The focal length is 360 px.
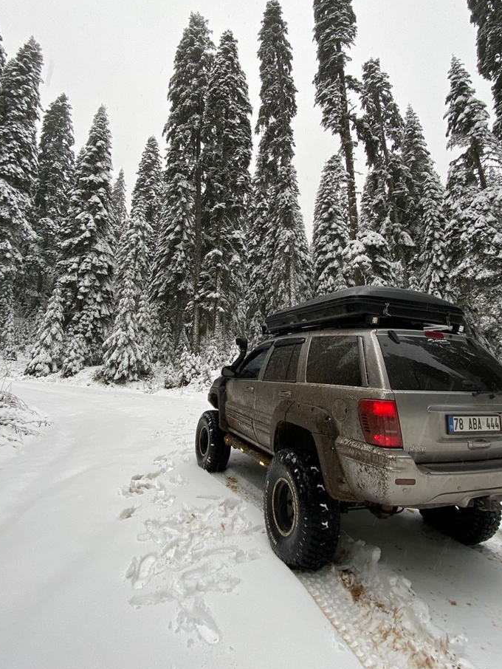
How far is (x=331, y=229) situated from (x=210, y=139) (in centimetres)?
1026

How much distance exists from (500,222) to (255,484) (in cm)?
1657

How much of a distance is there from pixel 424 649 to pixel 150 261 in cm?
2562

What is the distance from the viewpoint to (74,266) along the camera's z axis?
64.4 feet

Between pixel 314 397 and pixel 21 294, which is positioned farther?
pixel 21 294

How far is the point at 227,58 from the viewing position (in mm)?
17354

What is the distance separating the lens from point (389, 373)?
273 centimetres

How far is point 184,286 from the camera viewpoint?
18743 mm

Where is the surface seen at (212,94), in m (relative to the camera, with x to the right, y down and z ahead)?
(-2.01, -12.40, 17.23)

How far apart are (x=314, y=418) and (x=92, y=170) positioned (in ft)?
72.1

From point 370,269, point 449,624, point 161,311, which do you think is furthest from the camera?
point 161,311

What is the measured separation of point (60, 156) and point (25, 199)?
8.60 m

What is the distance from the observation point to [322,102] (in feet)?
46.7

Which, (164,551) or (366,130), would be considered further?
(366,130)

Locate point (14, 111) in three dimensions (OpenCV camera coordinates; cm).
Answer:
(-1396, -1318, 1979)

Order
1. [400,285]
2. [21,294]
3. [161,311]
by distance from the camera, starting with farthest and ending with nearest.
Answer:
1. [21,294]
2. [161,311]
3. [400,285]

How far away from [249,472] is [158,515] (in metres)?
1.90

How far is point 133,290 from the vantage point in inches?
750

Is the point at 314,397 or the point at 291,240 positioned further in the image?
the point at 291,240

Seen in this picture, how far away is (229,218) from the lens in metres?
18.5

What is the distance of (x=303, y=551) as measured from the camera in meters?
3.04

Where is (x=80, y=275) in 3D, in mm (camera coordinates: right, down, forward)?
(-9478, -3432, 19766)

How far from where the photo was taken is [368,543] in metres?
3.68
